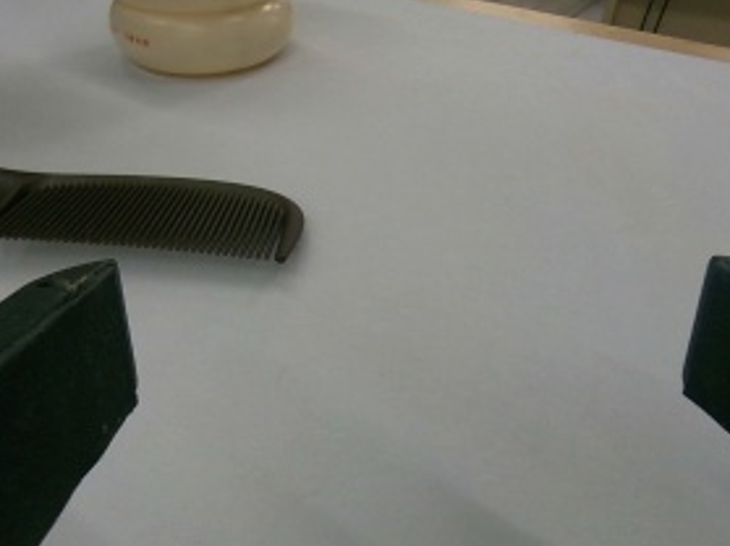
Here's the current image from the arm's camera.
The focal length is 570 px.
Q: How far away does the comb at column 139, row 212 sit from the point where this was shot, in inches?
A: 8
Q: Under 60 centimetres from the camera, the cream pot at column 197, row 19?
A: Yes.
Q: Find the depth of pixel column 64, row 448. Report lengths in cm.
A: 7
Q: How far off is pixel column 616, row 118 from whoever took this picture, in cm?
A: 28
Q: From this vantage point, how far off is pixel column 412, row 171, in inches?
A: 10
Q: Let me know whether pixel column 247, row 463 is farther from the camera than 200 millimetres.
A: No.
